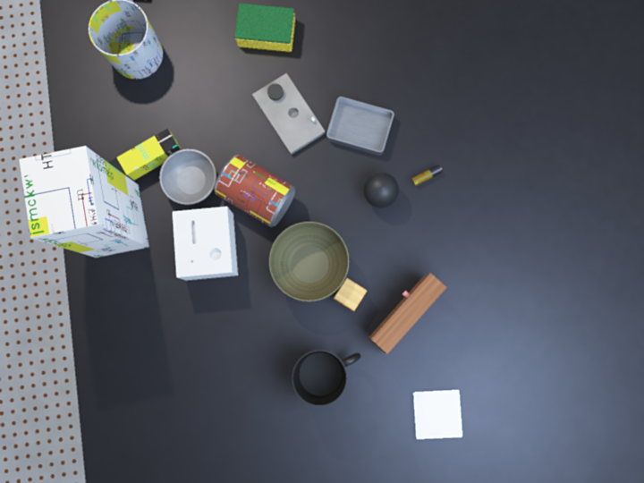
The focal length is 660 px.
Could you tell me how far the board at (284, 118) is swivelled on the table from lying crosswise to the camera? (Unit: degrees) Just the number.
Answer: 57
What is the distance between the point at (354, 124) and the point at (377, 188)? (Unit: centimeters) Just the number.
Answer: 13.5
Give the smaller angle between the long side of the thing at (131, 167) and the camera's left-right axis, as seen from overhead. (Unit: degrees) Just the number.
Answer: 31
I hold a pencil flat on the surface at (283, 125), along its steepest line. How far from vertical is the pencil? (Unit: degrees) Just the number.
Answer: 90
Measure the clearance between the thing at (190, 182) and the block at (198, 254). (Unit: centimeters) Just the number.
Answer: 1.7
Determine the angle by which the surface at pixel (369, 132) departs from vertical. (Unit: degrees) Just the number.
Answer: 90
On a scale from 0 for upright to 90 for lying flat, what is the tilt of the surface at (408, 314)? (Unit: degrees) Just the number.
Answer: 90
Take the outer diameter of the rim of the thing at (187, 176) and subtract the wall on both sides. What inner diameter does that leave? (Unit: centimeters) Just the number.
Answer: 8.6
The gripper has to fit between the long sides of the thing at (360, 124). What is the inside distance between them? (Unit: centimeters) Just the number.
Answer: 6.8
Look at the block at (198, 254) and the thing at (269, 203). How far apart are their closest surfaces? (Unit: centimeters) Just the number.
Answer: 1.0
